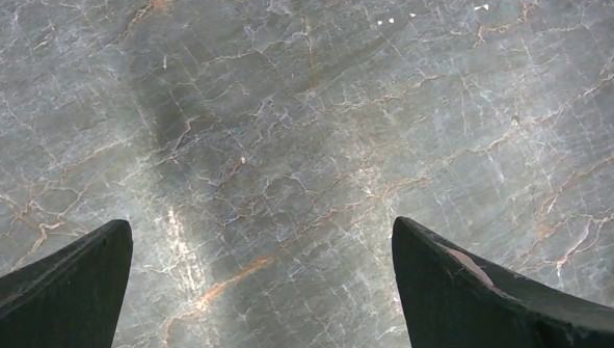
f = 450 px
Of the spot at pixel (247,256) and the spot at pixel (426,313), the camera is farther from the spot at pixel (247,256).
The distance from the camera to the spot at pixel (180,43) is 25.2 centimeters.
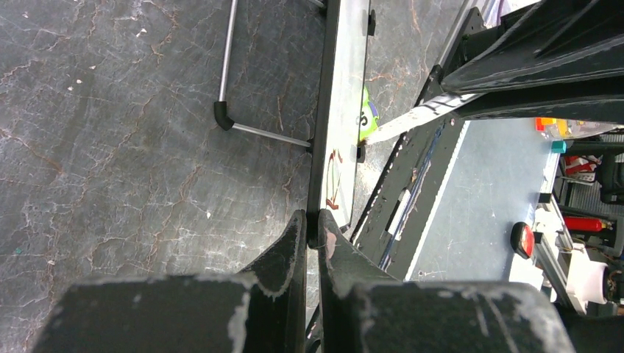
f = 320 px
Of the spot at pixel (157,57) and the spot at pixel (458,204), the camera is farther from the spot at pixel (458,204).
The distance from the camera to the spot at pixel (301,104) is 33.3 centimeters.
